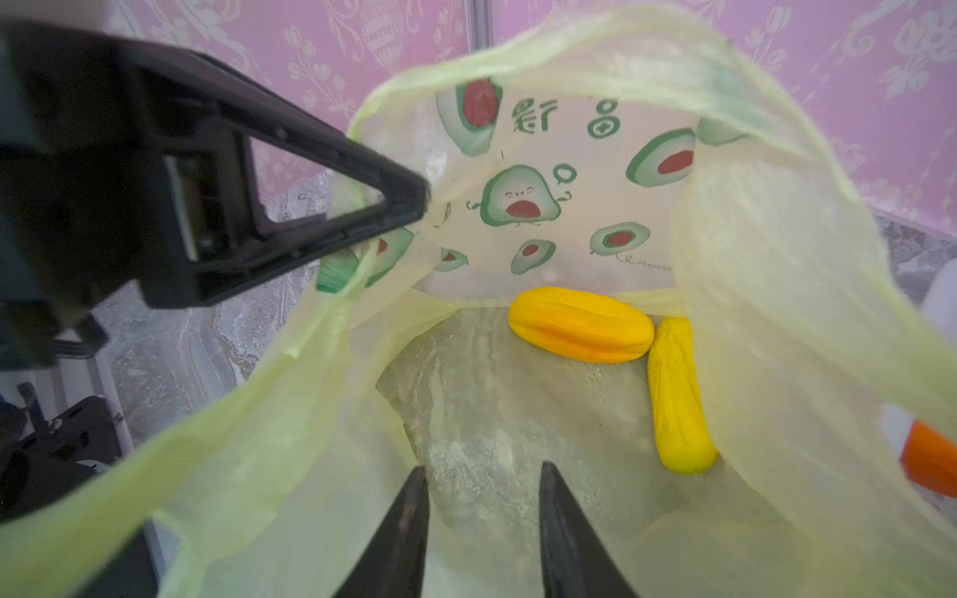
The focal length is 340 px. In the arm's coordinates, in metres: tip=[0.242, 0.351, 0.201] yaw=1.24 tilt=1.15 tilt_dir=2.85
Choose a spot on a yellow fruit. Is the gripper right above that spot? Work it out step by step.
Yellow fruit: pixel (676, 394)
Going straight down, the gripper lands at: (497, 542)
Gap right in the image ≈ 0.139 m
Gap up in the image ≈ 0.082 m
Image right, in the arm's axes = (cos(yaw), sin(yaw)) = (cos(1.24), sin(1.24)) = (0.325, 0.946)
Image up, in the arm's axes = (-sin(yaw), cos(yaw)) = (-0.946, 0.325)
Move = gap right × image right + gap up × image up = 0.139 × (0.325, 0.946) + 0.082 × (-0.946, 0.325) = (-0.032, 0.158) m
New position = tip + move = (0.242, 0.351) + (-0.032, 0.158) = (0.210, 0.509) m
Distance to move = √((-0.032)² + 0.158²) = 0.161 m
Lined up (within 0.02 m)? 0.161 ≥ 0.02, so no
